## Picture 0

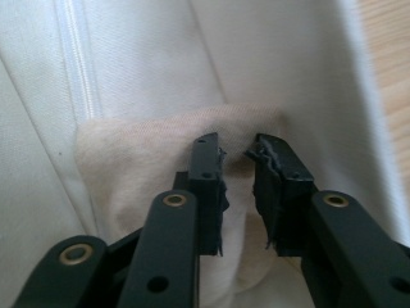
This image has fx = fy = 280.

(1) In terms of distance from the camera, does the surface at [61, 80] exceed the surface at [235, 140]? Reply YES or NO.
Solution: YES
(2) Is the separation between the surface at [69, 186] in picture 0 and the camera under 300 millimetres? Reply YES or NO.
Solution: YES
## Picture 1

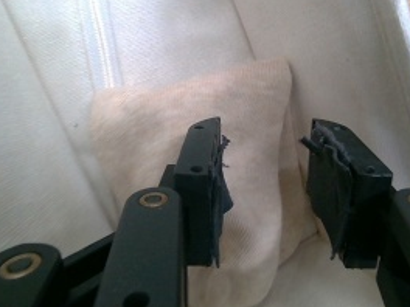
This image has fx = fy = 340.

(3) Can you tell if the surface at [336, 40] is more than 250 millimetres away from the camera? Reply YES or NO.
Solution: NO
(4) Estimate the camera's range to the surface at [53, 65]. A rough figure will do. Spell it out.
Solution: one hundred forty-seven millimetres
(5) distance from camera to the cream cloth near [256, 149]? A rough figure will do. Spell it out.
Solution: one hundred thirty-three millimetres
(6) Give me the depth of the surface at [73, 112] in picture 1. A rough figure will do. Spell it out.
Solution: one hundred fifty millimetres
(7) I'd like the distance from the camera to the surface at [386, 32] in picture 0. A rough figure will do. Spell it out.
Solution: one hundred eighty-three millimetres
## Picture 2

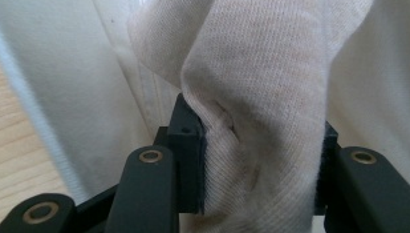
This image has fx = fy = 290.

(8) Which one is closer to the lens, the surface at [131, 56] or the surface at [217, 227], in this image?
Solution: the surface at [217, 227]
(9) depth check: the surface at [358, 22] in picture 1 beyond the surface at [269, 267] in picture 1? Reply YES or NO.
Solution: NO
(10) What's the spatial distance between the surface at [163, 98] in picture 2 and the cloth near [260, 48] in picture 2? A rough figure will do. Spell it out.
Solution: ninety-seven millimetres
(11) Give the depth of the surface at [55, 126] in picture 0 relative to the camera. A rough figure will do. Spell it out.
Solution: one hundred thirty-four millimetres
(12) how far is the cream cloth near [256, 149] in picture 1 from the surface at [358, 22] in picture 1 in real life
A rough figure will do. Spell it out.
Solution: fifty-nine millimetres
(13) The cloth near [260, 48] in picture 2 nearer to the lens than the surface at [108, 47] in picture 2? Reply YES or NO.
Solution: YES
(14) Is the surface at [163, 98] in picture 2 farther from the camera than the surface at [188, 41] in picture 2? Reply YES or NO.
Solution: YES
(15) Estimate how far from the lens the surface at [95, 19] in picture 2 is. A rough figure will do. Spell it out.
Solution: one hundred forty-one millimetres
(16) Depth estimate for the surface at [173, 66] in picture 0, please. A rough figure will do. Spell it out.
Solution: one hundred forty-six millimetres
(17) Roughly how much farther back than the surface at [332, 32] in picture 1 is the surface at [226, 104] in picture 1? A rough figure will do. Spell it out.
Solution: twenty-five millimetres
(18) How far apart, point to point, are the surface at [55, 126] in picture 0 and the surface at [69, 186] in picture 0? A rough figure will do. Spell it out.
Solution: thirty millimetres
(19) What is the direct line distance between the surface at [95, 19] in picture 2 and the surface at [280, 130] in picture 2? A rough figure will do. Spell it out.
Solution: one hundred eleven millimetres
